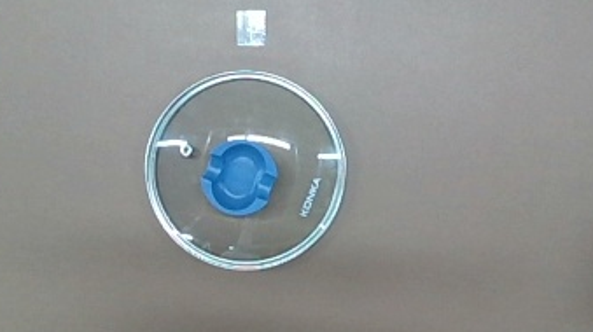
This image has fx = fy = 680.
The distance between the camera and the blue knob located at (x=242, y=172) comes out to 538 mm.
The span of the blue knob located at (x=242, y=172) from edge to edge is 52 mm.
